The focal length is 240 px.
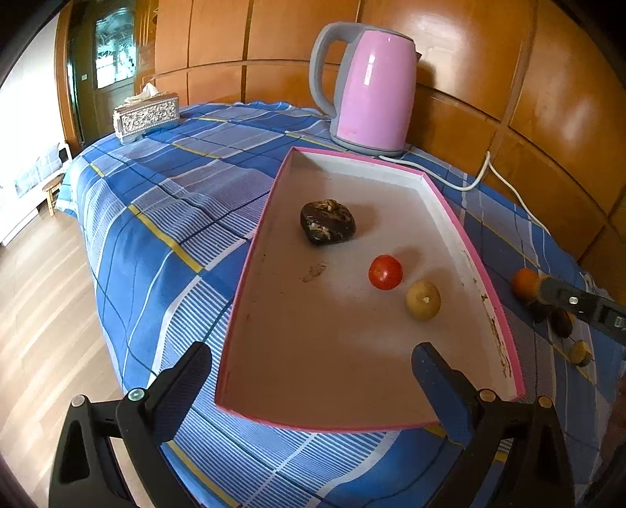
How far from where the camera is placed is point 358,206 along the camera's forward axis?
0.253m

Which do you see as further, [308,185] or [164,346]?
[308,185]

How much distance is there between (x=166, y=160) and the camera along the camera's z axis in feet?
1.030

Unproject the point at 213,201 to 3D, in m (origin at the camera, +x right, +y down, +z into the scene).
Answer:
(-0.103, -0.074, 0.230)

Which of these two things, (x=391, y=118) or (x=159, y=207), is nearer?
(x=159, y=207)

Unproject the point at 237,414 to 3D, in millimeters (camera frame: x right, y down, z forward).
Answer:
(-31, 60, 86)

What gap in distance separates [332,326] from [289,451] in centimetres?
9.0

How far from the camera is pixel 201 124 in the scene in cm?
46.2

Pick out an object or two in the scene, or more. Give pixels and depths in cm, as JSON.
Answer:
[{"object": "pink kettle", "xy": [372, 86], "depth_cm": 29.1}, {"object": "pale yellow-brown round fruit", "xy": [423, 299], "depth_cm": 15.2}, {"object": "red tomato", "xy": [385, 272], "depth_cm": 16.3}, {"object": "dark lumpy fruit", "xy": [327, 221], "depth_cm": 19.0}, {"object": "tissue box", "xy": [146, 115], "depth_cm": 38.2}, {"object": "pink-edged tray", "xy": [254, 252], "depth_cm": 15.5}]

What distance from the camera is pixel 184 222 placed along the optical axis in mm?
204

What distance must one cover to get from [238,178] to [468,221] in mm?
318

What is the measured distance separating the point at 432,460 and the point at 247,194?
0.292 m

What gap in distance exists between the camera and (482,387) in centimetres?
12.9

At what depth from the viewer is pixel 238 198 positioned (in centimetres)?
24.1

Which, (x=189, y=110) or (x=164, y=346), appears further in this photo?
(x=189, y=110)

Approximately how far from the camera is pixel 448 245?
0.226 metres

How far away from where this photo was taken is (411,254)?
8.31 inches

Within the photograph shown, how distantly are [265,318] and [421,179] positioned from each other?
276 mm
